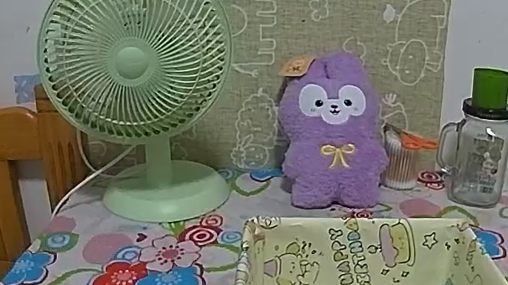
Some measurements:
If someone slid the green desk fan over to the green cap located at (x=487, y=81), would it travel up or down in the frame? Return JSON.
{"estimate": "down"}
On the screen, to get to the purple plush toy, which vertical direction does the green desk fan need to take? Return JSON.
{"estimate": "down"}
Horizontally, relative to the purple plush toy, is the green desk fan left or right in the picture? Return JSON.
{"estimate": "left"}
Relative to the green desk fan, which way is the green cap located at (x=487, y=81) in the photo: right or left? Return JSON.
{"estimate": "right"}
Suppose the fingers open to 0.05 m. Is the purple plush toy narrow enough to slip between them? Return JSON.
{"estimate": false}
